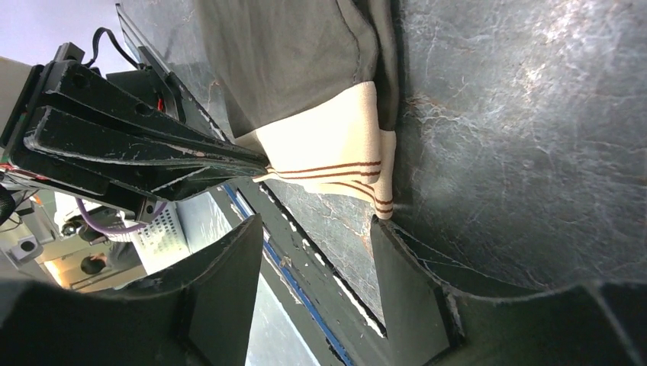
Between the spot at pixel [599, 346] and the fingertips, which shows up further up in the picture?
The fingertips are further up in the picture.
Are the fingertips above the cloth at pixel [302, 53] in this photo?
No.
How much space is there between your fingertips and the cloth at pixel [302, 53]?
The distance separating the cloth at pixel [302, 53] from the fingertips is 7.6 centimetres.
